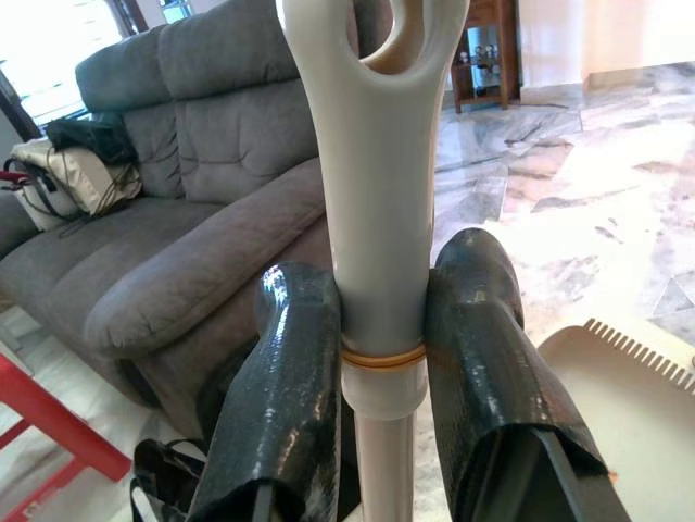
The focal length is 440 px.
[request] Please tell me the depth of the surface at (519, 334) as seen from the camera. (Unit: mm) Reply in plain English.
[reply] The camera sees the surface at (519, 334) at a depth of 76 mm.
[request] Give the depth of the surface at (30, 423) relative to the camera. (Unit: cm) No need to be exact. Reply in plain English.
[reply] From where the picture was taken, the surface at (30, 423) is about 104 cm away.
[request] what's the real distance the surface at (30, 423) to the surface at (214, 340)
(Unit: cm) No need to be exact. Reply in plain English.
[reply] The segment joining the surface at (30, 423) and the surface at (214, 340) has a length of 58 cm.
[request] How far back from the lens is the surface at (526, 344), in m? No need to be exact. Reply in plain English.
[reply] The surface at (526, 344) sits 0.07 m from the camera.
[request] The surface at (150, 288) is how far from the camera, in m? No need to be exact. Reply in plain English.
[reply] Relative to the camera, the surface at (150, 288) sits at a depth of 0.80 m.
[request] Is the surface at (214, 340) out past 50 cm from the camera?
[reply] yes
